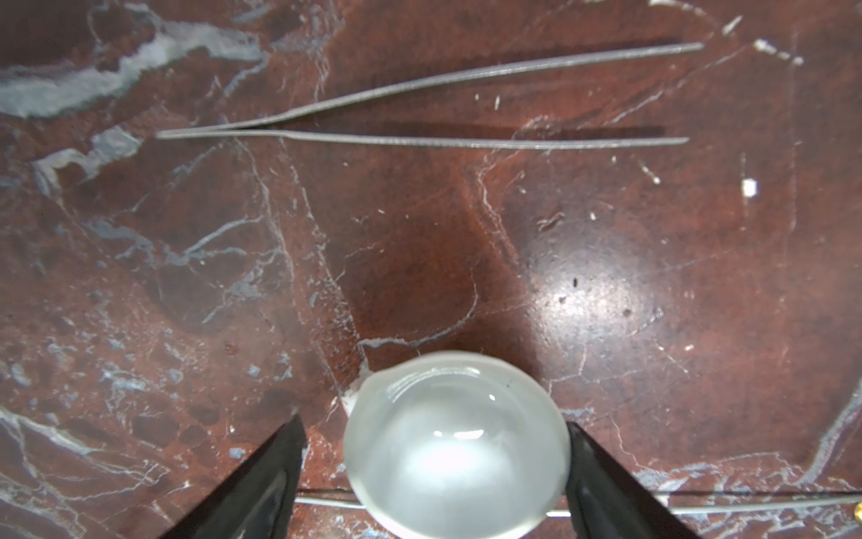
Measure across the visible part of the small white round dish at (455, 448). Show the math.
True span ≈ 6.6 cm
Opposite edges: (343, 444), (570, 444)
Apparent span = 570 − 343 = 227 px
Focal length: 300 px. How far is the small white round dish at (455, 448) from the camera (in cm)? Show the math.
Depth = focal length × true span / apparent span = 300 × 6.6 / 227 = 8.7 cm
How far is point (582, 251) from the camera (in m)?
0.093
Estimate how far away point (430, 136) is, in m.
0.086
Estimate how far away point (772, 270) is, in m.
0.093
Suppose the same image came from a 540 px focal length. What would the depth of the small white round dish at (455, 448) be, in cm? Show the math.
Depth = focal length × true span / apparent span = 540 × 6.6 / 227 = 15.7 cm
